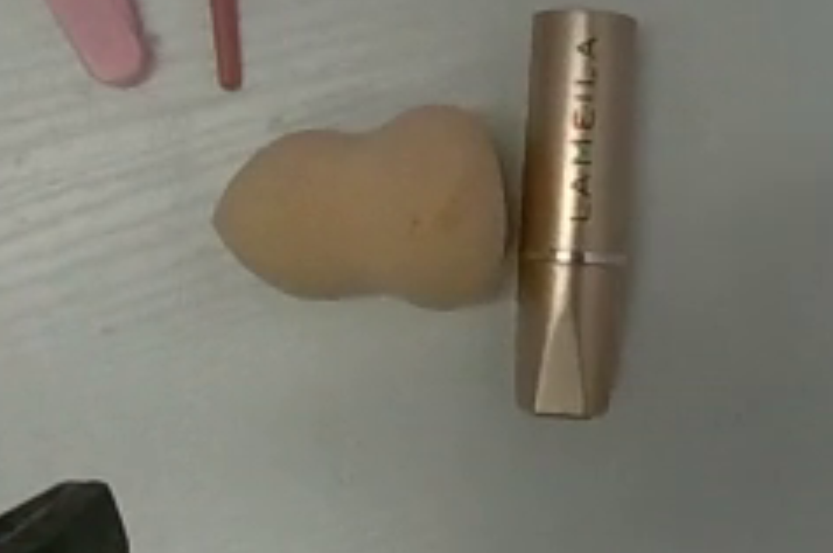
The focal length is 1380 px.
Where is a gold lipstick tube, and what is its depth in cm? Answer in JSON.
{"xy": [572, 208], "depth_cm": 26.7}
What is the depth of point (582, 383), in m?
0.273
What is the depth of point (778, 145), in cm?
28.5
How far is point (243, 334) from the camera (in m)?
0.284
